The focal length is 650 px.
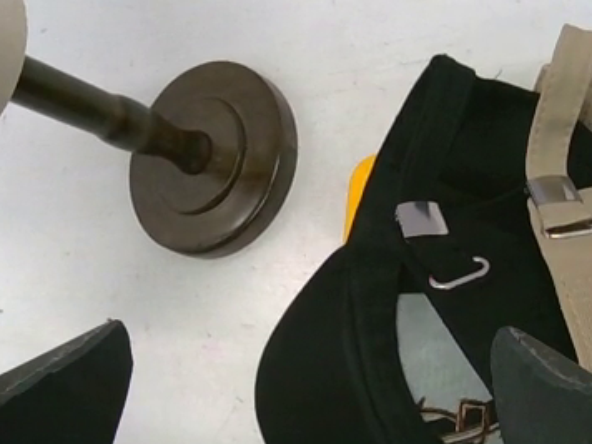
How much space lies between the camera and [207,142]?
0.503m

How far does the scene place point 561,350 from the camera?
224 mm

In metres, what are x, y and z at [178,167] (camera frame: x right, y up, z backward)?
(-0.088, 0.041, -0.503)

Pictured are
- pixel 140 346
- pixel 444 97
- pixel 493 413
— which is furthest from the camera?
pixel 140 346

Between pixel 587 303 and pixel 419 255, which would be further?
pixel 419 255

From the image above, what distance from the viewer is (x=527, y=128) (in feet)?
0.971

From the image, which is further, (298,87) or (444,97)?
(298,87)

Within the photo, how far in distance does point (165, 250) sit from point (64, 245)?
130 mm

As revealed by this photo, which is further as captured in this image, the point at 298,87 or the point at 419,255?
the point at 298,87

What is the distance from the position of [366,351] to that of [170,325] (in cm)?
22.5

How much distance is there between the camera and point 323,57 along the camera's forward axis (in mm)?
497

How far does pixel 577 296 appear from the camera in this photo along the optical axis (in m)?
0.213

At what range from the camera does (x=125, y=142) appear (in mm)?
447

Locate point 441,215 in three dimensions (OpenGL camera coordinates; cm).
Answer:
(6.0, 0.3, -26.5)

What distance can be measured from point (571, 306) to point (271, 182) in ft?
0.956

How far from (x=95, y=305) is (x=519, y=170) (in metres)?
0.407

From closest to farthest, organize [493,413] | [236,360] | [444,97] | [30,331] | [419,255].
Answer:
[419,255] < [444,97] < [493,413] < [236,360] < [30,331]

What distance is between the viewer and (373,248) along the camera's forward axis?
35.3 cm

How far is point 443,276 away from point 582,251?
5.1 cm

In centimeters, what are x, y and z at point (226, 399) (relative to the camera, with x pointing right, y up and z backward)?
(-5.1, -13.3, -48.4)

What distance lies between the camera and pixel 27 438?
101 millimetres

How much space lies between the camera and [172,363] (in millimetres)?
520

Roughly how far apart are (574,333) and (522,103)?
0.126 meters
